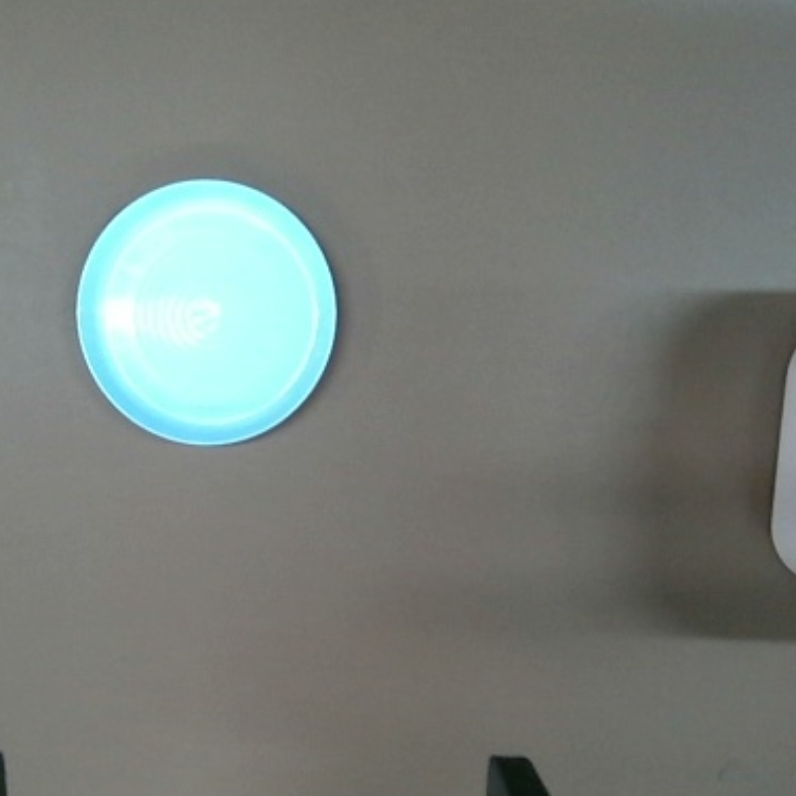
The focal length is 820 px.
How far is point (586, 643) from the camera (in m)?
0.622
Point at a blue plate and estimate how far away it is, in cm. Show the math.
Position in the image: (207, 310)
Edge pixels: (207, 180), (207, 445)
Apparent size = 445 − 180 = 265 px
True size ≈ 18.6 cm
Depth = focal length × true size / apparent size = 820 × 18.6 / 265 = 57.6 cm
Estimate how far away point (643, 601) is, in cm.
61.7
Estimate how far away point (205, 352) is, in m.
0.594
